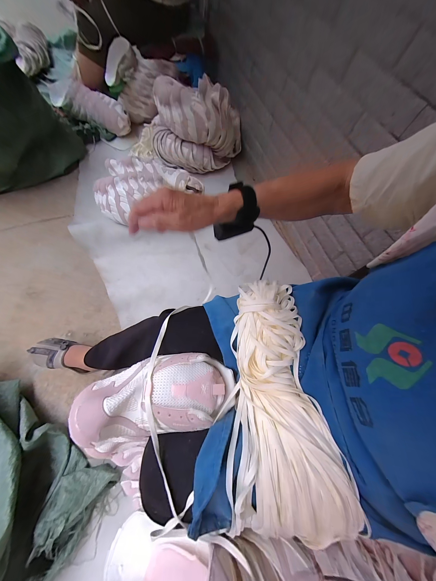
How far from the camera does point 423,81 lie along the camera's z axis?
380 millimetres

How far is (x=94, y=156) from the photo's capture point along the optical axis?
1094 mm

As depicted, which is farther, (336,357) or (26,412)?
(26,412)

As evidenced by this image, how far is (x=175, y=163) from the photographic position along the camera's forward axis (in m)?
1.022

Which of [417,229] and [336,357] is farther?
[336,357]

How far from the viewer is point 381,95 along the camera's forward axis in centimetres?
43.6

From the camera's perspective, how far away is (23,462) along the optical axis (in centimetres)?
51.2

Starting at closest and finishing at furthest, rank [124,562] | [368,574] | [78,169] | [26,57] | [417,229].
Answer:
[417,229]
[124,562]
[368,574]
[78,169]
[26,57]

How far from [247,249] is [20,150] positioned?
1.053 metres

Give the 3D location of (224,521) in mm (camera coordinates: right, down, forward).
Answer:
(8, 298, 252)

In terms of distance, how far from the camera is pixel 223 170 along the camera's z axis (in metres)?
1.067

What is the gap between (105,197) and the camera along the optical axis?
2.625 ft

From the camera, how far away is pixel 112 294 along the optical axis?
74.9 centimetres

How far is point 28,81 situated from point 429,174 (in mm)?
1320

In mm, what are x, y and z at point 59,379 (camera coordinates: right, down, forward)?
(-512, 288, 632)

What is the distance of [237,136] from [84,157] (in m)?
0.835

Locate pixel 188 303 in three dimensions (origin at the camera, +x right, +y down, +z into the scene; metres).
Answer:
(-0.118, 0.051, 0.770)

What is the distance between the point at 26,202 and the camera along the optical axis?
0.913 m

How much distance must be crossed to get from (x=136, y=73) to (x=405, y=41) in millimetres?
1194

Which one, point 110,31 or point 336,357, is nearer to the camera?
point 336,357

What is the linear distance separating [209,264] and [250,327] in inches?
23.03

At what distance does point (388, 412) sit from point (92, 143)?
156.7cm

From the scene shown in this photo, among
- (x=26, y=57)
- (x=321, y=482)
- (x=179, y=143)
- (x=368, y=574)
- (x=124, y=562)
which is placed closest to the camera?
(x=321, y=482)
